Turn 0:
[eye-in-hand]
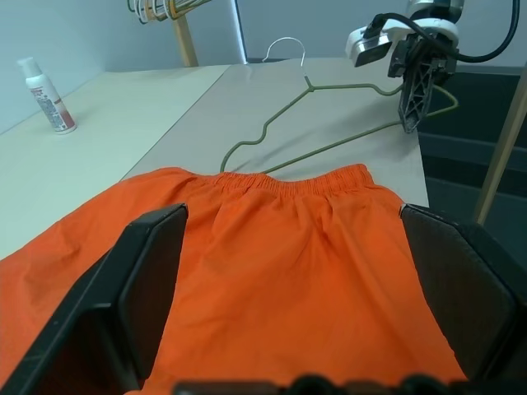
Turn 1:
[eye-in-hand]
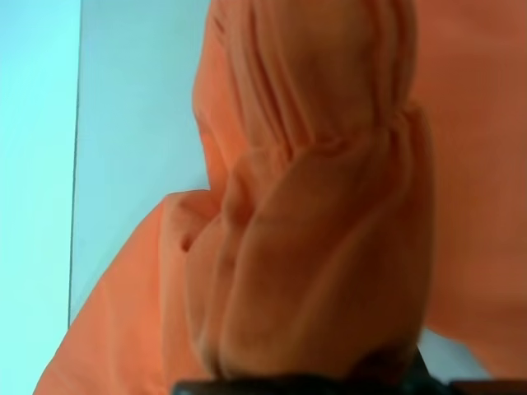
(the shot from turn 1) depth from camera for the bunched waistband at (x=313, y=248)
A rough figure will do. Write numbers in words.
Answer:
seventy-six millimetres
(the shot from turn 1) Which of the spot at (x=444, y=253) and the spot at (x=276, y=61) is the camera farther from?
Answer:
the spot at (x=444, y=253)
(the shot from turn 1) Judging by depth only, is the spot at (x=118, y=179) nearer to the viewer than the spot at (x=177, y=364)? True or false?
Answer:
false
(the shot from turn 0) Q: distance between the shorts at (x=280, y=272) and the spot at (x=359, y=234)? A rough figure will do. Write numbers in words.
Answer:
seventy-five millimetres
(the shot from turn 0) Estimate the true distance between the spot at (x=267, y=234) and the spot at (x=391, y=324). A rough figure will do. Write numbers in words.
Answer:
one hundred twenty-eight millimetres
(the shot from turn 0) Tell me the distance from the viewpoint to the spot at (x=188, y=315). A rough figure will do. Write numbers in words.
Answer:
two hundred fifty-three millimetres
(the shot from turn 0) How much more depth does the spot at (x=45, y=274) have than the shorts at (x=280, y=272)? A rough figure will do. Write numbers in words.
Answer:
fifty-three millimetres
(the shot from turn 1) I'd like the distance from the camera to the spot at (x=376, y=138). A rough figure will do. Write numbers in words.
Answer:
ninety-three millimetres
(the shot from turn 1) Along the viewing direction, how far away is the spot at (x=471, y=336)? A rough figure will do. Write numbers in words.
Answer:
one hundred twenty-four millimetres
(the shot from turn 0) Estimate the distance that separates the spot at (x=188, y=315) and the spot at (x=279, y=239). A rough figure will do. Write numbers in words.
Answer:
ninety-nine millimetres
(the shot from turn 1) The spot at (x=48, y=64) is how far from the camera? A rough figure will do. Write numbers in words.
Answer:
three hundred forty-six millimetres
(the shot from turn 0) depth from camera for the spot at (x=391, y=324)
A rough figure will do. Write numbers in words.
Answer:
two hundred nineteen millimetres
